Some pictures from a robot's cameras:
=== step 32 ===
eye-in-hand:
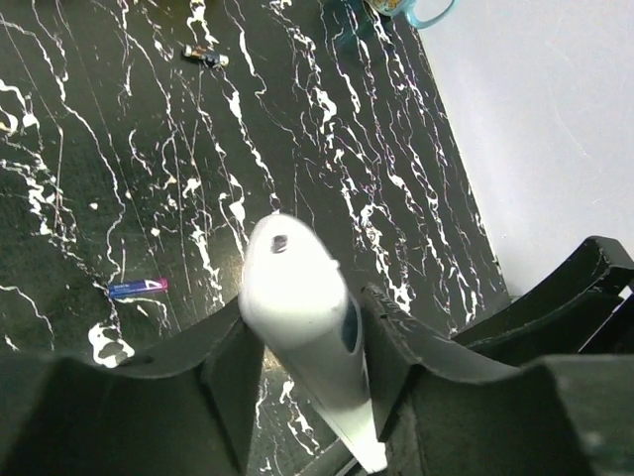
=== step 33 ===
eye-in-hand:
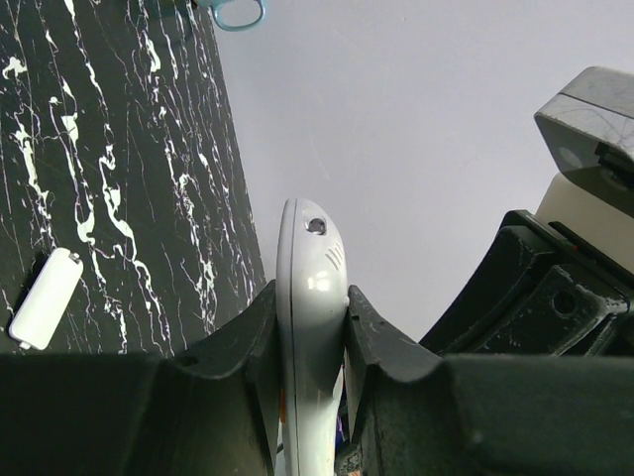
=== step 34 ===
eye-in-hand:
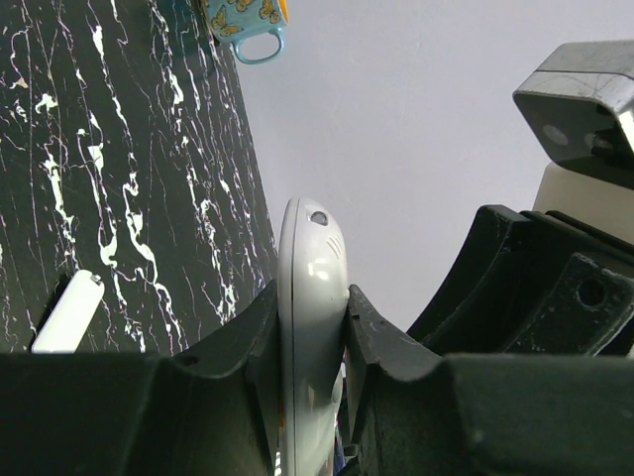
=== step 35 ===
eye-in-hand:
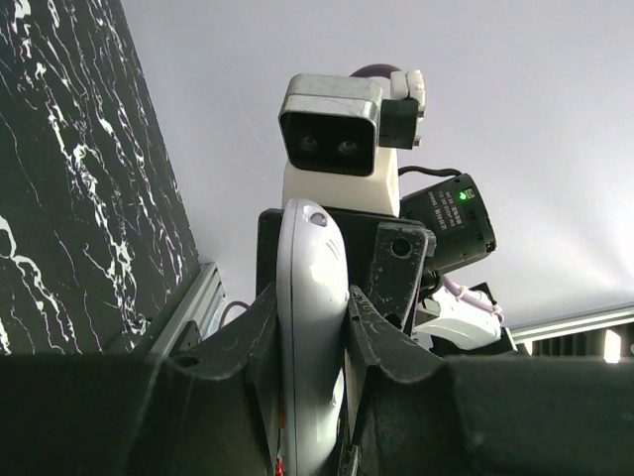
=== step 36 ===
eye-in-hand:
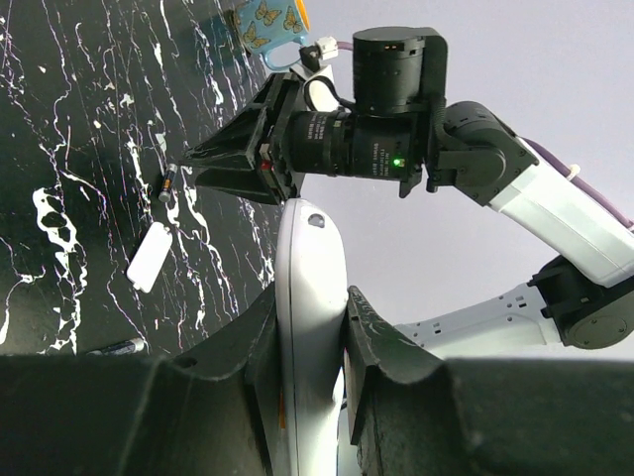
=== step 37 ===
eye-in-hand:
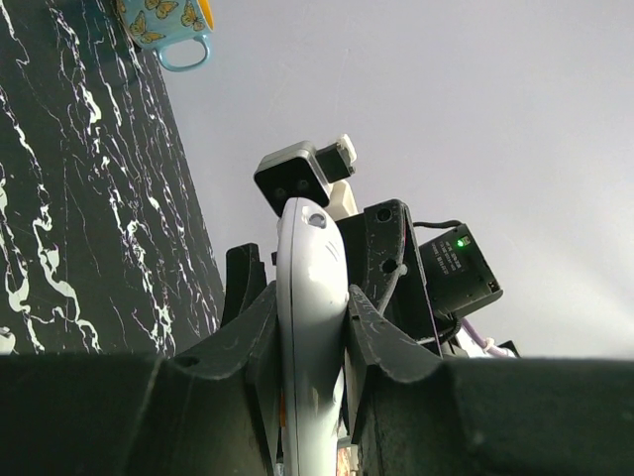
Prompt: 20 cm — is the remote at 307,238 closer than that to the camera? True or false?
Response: True.

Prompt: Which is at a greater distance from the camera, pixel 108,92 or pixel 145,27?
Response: Pixel 145,27.

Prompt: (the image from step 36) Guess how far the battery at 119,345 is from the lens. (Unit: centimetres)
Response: Around 27.0 cm.

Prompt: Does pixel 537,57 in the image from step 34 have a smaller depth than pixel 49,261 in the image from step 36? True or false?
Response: False.

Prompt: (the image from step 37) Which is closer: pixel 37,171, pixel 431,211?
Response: Pixel 37,171.

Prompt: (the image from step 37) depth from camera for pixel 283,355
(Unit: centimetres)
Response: Around 10.6 cm.

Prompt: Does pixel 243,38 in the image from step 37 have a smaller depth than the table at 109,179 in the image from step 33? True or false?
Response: False.

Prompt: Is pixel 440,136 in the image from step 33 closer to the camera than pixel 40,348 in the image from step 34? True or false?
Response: False.

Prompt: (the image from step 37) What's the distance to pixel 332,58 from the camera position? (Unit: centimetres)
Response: Around 71.5 cm.

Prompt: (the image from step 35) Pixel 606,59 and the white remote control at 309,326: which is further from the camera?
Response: Pixel 606,59.

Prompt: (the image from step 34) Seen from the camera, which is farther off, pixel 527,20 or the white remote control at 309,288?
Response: Pixel 527,20.

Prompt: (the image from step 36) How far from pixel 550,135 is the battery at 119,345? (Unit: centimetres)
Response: Around 79.1 cm.

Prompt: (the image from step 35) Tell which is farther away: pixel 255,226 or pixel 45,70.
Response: Pixel 255,226.

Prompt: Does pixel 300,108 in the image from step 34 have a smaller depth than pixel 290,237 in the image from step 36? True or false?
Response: False.

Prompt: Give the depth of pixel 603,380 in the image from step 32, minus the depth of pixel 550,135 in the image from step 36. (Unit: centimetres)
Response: -69.7 cm.

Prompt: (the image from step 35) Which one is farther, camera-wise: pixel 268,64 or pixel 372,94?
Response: Pixel 268,64.

